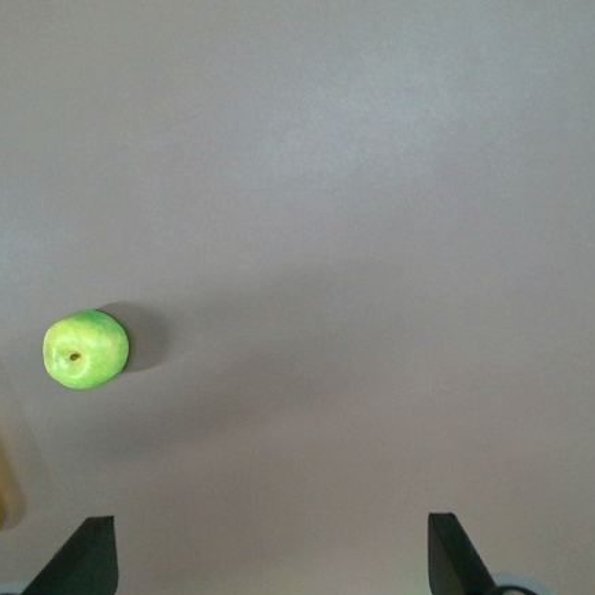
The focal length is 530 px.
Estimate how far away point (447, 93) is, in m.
0.529
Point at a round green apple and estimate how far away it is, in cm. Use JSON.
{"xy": [87, 346], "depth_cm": 51.9}
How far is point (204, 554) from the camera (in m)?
0.653
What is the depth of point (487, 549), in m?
0.653
